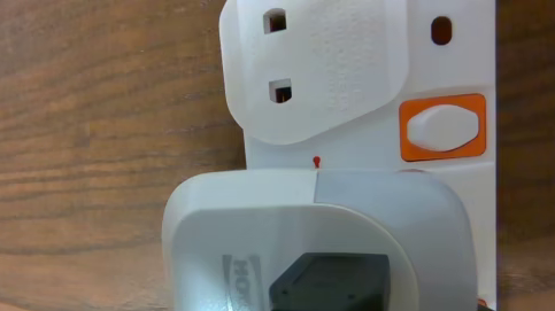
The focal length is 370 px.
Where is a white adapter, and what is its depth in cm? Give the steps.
Pixel: (360, 75)
Edges: (178, 188), (494, 188)
Apparent span = 494 - 178 = 316 px
Actual span ≈ 8.0 cm
Depth = focal length · actual span / apparent span = 370 · 8.0 / 316 = 9.4 cm
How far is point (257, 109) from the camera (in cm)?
10.3
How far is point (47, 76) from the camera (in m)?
0.163
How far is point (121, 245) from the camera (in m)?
0.164
